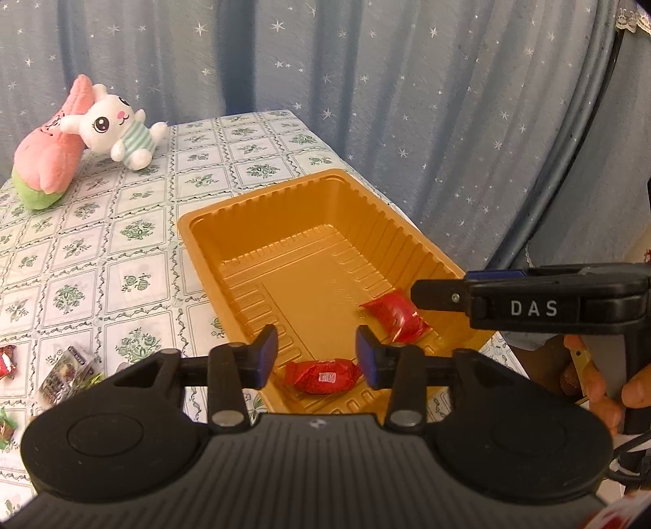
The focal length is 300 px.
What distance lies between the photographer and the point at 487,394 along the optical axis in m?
0.06

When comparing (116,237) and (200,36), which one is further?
(200,36)

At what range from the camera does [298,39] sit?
0.59 metres

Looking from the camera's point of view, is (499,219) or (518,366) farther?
(499,219)

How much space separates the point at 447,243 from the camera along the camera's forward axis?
125.4 cm

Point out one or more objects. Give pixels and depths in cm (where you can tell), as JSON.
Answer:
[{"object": "golden plastic tray", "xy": [185, 227], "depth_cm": 28.4}, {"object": "red candy", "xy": [5, 359]}, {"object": "pink plush", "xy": [49, 159]}, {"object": "white bunny plush", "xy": [118, 130], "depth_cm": 39.8}]

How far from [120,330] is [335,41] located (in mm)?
770

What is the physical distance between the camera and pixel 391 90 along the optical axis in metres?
0.72

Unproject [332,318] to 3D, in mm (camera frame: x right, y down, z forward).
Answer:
(15, 61, 302)

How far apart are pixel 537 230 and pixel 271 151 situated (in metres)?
1.05

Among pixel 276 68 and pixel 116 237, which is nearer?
pixel 116 237

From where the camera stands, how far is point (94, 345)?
0.809 ft

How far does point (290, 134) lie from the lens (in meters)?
0.57

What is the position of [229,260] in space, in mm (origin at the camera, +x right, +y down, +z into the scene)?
(-101, 3, 341)

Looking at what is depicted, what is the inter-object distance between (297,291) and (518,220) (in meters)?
1.11

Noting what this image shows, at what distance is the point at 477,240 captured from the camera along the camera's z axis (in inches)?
45.97

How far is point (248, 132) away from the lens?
0.58 m

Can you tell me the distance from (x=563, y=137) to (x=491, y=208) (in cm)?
42.3
